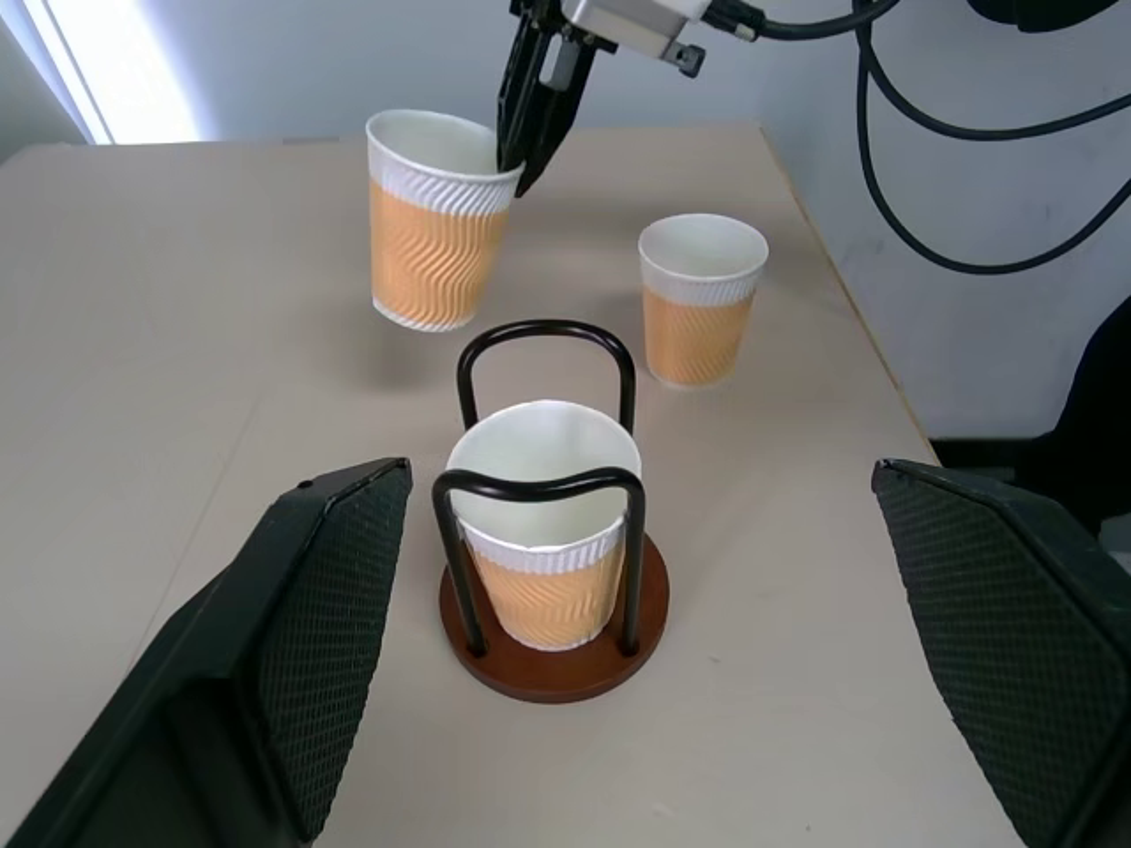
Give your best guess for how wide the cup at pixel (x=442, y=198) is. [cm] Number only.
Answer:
6.2
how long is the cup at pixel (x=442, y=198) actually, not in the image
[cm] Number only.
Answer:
10.4
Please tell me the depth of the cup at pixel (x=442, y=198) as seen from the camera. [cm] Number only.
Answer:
30.4
